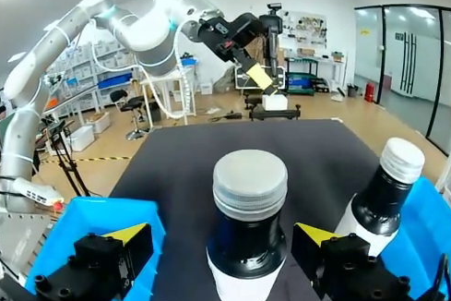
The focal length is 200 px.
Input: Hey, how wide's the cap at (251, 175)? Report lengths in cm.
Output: 3.7 cm
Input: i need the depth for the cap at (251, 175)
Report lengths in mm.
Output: 97 mm
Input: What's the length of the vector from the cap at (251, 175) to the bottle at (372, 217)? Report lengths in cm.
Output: 12.4 cm
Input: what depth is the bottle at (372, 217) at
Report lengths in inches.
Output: 5.2 in
